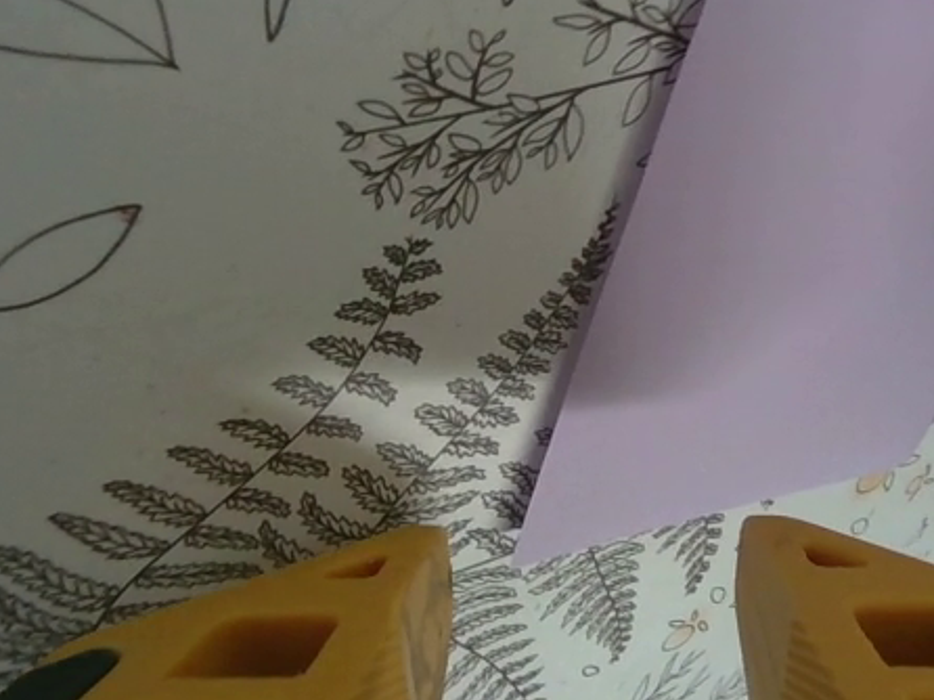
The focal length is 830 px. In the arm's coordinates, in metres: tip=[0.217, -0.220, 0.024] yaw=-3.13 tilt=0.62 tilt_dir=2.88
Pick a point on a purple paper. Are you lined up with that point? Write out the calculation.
Purple paper: pixel (859, 156)
Spot straight below the gripper: (525, 477)
Error right in the image ≈ 0.053 m
Error up in the image ≈ 0.029 m
Image right, in the arm's axes = (cos(yaw), sin(yaw)) = (cos(-3.13), sin(-3.13)) = (-1.000, -0.012)
Image up, in the arm's axes = (-sin(yaw), cos(yaw)) = (0.012, -1.000)
Move = error right × image right + error up × image up = 0.053 × (-1.000, -0.012) + 0.029 × (0.012, -1.000) = (-0.053, -0.030) m
New position = tip + move = (0.217, -0.220) + (-0.053, -0.030) = (0.164, -0.250) m
Distance to move = √((-0.053)² + (-0.030)²) = 0.061 m
Lined up (within 0.02 m)? 0.061 ≥ 0.02, so no
